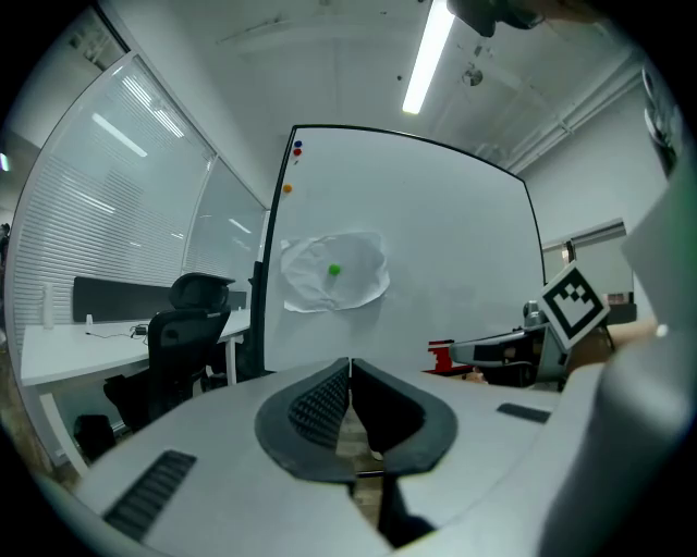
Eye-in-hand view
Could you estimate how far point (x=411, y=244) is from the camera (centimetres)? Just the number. 47.4
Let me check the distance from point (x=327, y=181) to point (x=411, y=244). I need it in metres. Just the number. 0.334
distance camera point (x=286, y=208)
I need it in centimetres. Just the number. 46.7
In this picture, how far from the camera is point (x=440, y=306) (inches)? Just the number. 18.0
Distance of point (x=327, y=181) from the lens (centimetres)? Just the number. 48.3
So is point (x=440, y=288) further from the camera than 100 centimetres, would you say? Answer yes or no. No
